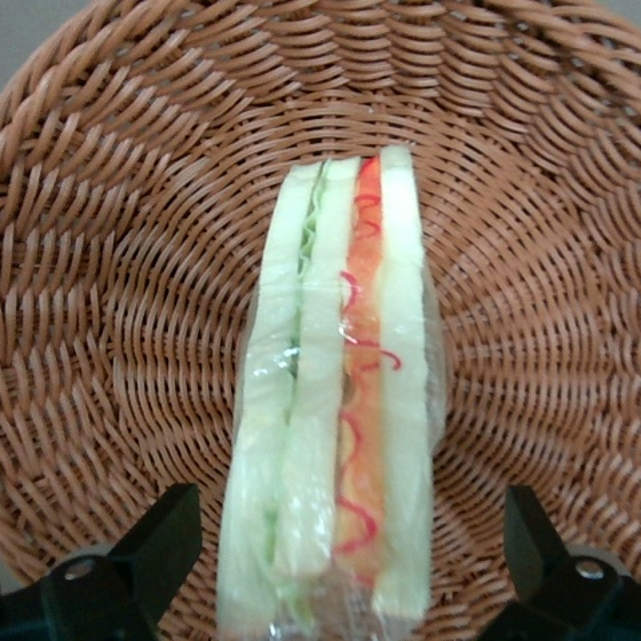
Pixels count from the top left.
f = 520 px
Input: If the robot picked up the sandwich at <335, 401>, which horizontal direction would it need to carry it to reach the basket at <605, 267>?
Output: right
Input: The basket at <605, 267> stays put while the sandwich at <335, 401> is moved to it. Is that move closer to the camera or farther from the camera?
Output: farther
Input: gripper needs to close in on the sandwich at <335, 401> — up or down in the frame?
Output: up
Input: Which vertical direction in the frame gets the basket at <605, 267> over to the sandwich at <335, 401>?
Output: down
